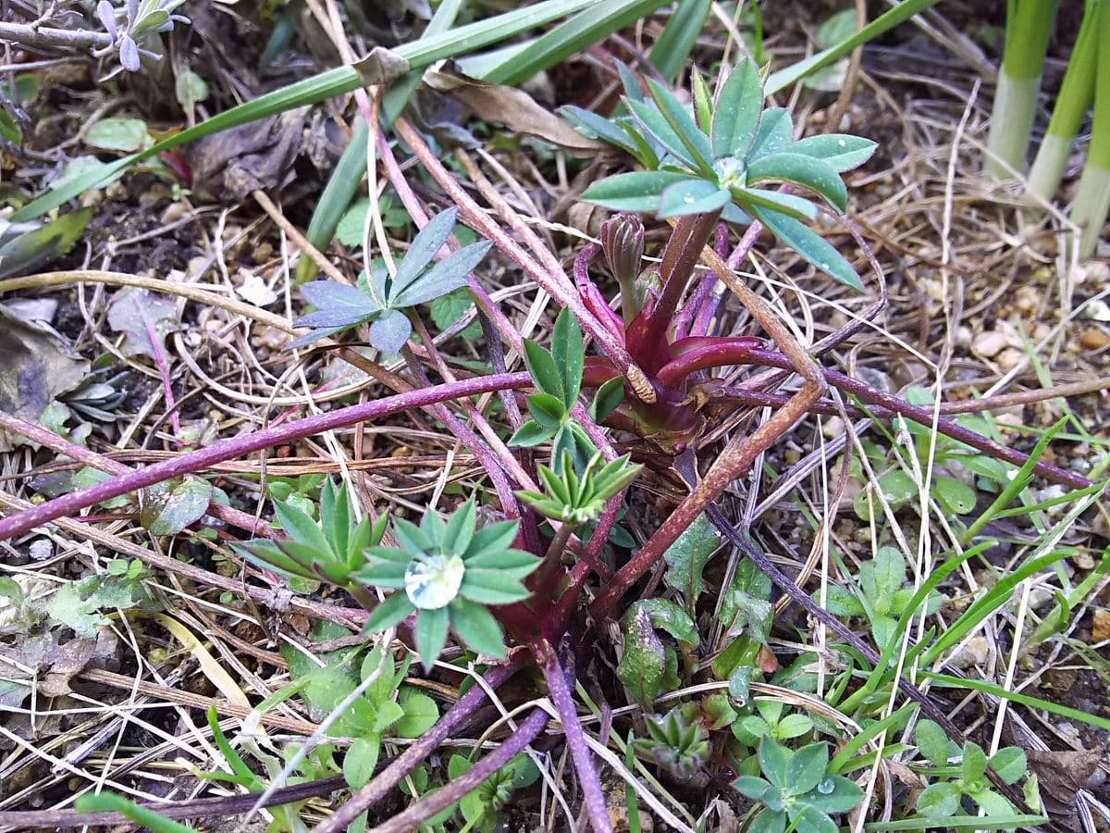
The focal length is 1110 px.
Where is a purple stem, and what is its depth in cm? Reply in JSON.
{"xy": [701, 289], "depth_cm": 21.6}
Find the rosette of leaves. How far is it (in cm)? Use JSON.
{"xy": [726, 162], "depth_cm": 17.2}
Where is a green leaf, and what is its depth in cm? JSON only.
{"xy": [633, 190], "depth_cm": 16.6}
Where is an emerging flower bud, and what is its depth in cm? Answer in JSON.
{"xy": [622, 245], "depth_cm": 18.9}
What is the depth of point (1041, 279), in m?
0.27
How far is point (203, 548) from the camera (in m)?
0.22
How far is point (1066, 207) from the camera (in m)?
0.28
